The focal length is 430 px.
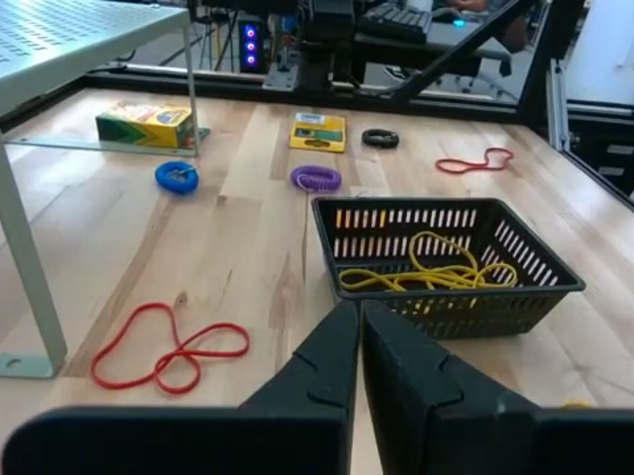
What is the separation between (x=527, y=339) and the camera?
0.956 ft

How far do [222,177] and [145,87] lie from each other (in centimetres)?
35.2

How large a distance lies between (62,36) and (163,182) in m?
0.182

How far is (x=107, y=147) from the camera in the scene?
506mm

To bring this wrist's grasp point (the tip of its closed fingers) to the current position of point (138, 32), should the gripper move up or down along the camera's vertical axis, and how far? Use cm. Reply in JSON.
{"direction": "up", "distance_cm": 16.6}

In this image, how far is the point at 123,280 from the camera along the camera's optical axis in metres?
0.309

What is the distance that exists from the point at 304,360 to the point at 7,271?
321 mm

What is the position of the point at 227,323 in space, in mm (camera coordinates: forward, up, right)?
(279, -56, -58)

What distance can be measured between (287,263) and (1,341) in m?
0.191

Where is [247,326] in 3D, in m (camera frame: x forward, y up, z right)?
(0.281, -0.059, -0.045)

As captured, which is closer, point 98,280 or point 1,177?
point 1,177

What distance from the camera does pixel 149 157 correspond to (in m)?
0.489

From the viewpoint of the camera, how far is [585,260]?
0.383m

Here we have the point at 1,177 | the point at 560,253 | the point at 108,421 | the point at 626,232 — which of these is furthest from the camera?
the point at 626,232

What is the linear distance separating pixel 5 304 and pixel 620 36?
14.227ft

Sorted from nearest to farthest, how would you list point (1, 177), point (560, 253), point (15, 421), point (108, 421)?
1. point (108, 421)
2. point (1, 177)
3. point (15, 421)
4. point (560, 253)

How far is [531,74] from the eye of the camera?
0.694 metres

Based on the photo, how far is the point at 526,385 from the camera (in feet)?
0.846

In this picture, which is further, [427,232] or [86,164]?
[86,164]

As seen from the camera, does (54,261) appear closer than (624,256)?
Yes

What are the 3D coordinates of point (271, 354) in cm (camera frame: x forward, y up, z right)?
(26.3, -7.2, -2.8)

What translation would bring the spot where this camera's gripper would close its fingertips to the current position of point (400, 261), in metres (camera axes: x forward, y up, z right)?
(0.240, 0.000, 0.057)

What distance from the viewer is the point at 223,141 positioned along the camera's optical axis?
1.811 feet

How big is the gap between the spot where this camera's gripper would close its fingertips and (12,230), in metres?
0.165

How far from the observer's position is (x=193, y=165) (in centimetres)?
48.4

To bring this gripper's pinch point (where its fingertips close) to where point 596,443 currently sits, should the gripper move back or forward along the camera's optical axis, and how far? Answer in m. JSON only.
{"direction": "back", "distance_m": 0.074}

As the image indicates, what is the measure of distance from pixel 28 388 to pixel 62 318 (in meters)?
0.054
